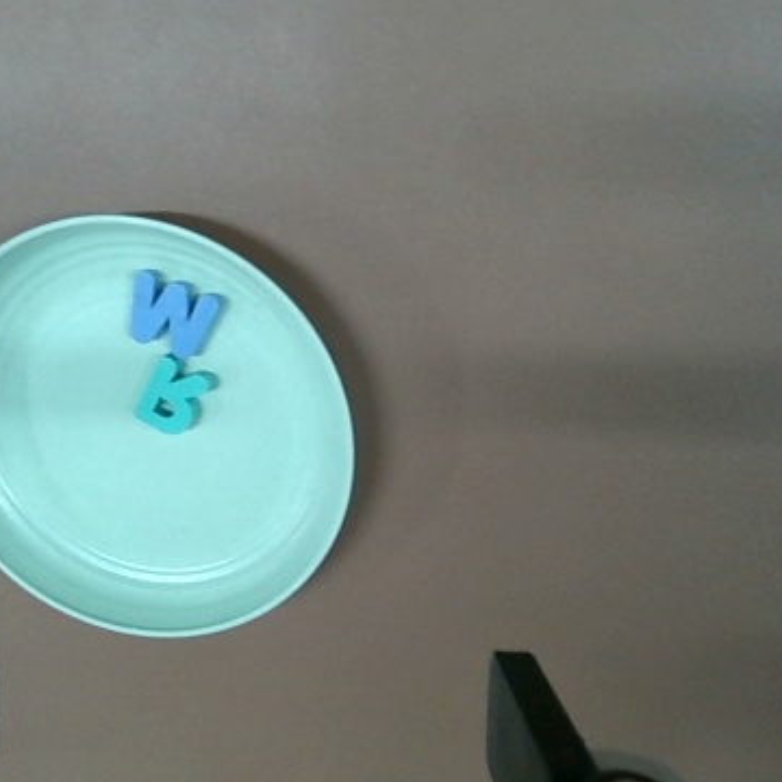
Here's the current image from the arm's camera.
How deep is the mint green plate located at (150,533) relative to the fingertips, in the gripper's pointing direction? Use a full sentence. Along the tool axis, the mint green plate located at (150,533) sits beyond the tool tip by 23.9 cm.
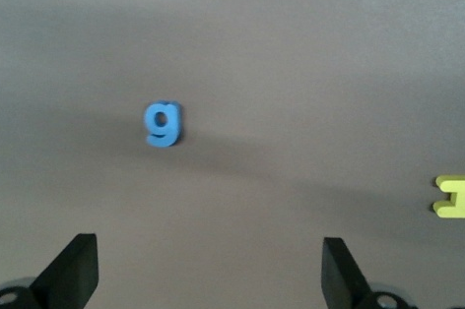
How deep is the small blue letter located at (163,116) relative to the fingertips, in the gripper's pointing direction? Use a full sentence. Along the tool axis, the small blue letter located at (163,116) sits beyond the tool tip by 11.3 cm.
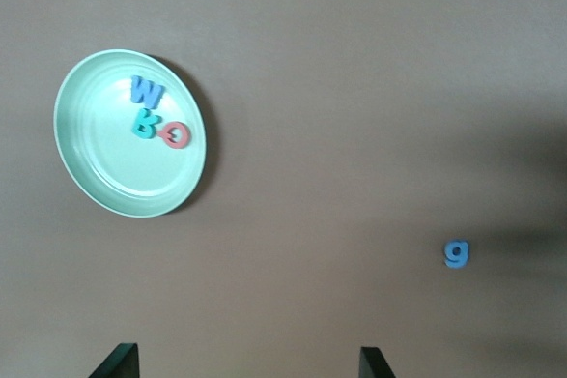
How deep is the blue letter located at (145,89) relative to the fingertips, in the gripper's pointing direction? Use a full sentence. Along the tool axis, the blue letter located at (145,89) sits beyond the tool tip by 29.4 cm.
